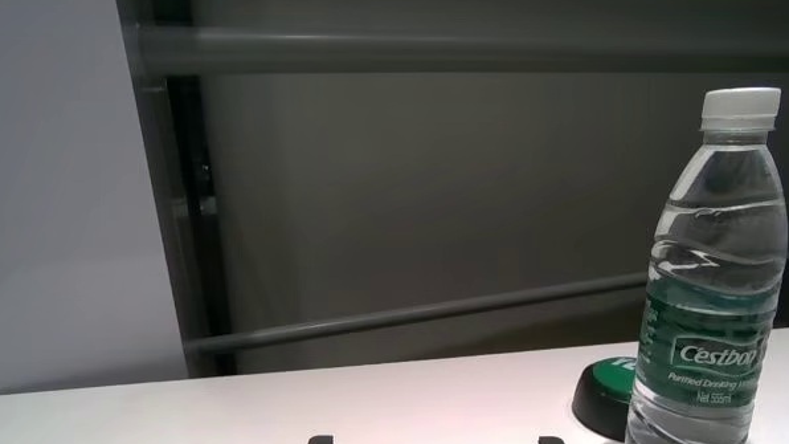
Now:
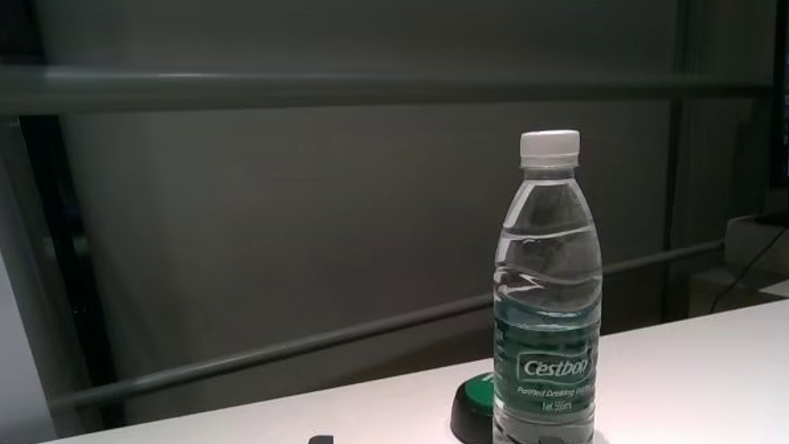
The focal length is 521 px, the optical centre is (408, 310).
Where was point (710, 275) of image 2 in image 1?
out of view
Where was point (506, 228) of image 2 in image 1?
[672, 200]
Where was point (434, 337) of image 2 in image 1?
[537, 320]
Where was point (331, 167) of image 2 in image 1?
[449, 138]
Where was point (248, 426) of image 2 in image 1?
[364, 387]
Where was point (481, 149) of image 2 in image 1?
[606, 124]
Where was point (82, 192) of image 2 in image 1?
[215, 153]
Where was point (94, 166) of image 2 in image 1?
[227, 128]
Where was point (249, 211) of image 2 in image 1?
[365, 179]
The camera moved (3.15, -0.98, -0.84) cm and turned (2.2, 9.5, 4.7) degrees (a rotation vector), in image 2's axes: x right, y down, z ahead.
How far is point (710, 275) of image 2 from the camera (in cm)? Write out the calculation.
Match in image 1: out of view, so can't triangulate
Depth by eye ≈ 109.0 cm
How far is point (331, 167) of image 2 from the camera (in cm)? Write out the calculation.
Match in image 1: (449, 138)
Lens distortion: small
Corrected for the turn = (449, 138) rotated by (-2.2, -9.5, -4.7) degrees = (349, 160)
Parallax in x = 349 - 331 = 18 px
Pixels from centre = 349 - 408 = -59 px
Depth = (focal length × move right - pixels from centre × move ahead) / parallax = (521 × 3.15 - (-59) × (-0.84)) / 18 = (1641.15 - 49.56) / 18 = 1591.59 / 18 = 88.4 cm
